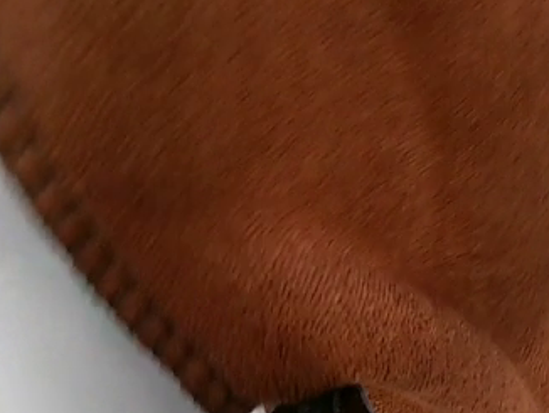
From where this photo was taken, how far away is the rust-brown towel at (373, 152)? 11.8 cm
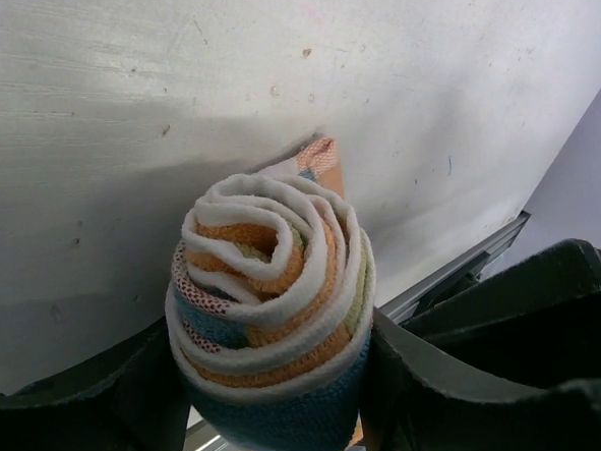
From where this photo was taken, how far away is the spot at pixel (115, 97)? 8.7 cm
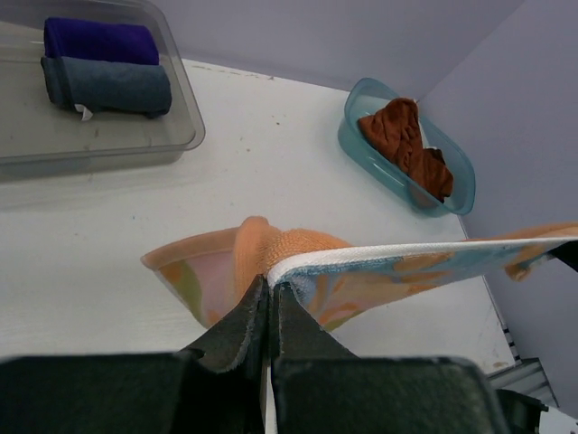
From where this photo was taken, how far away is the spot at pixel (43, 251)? 45.4 cm
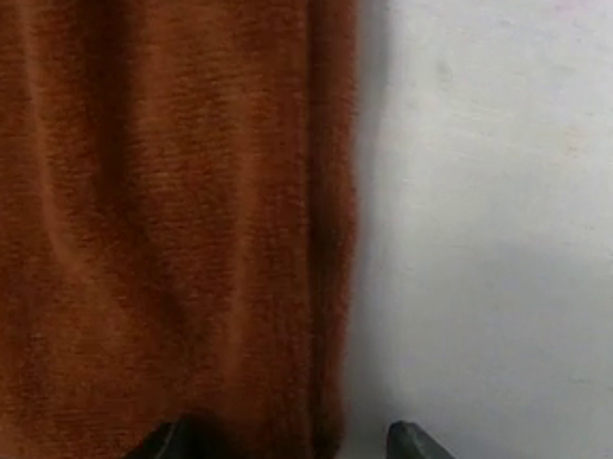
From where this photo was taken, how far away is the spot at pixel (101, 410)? 15.0 cm
